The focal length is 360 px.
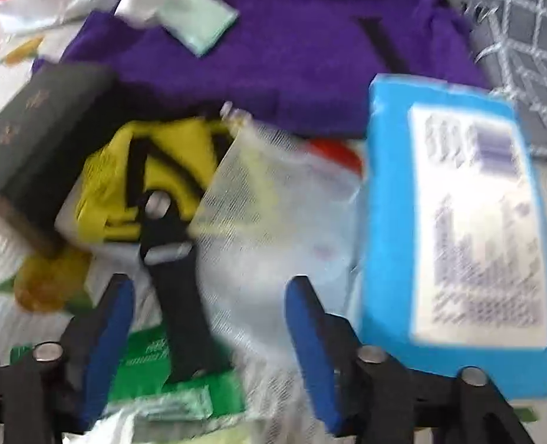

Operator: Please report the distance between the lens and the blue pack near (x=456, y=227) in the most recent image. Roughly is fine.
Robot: 133 mm
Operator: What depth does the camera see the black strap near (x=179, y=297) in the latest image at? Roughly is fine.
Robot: 155 mm
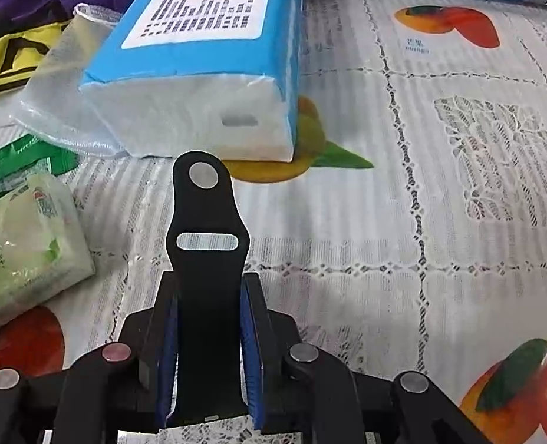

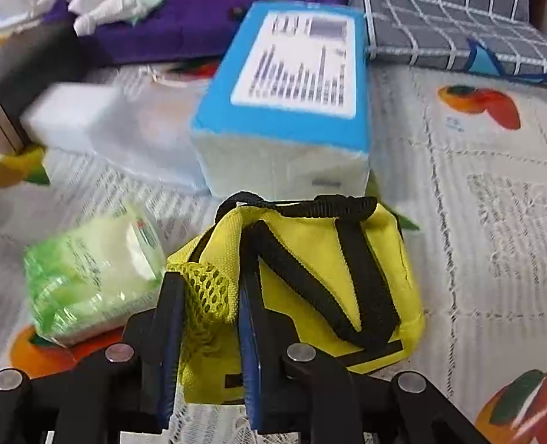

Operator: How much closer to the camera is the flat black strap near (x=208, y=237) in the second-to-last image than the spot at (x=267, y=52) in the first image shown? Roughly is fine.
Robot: 176 mm
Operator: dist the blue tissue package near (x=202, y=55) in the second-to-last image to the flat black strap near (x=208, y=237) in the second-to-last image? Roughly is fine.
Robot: 72 mm
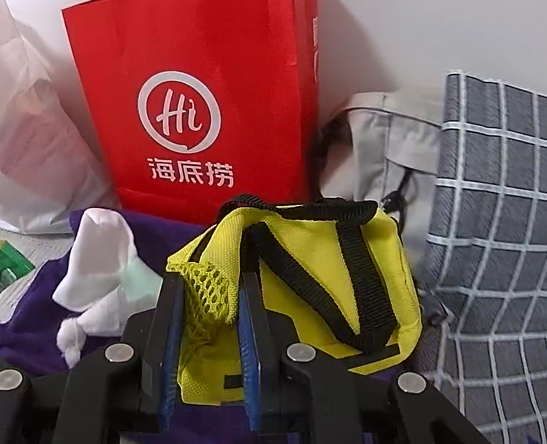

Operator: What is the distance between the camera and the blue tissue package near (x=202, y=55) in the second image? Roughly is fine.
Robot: 129 mm
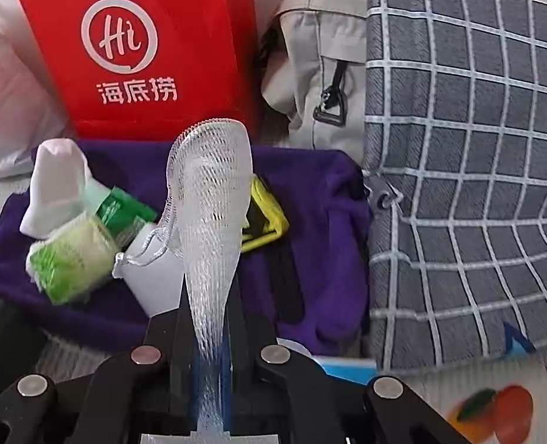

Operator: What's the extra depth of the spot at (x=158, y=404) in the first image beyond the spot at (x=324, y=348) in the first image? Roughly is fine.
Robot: 62 mm
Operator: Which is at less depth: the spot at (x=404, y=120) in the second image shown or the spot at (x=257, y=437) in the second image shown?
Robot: the spot at (x=257, y=437) in the second image shown
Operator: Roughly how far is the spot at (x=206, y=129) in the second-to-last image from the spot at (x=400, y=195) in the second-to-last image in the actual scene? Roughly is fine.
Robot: 191 mm
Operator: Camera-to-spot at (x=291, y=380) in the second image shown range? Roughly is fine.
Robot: 75 mm
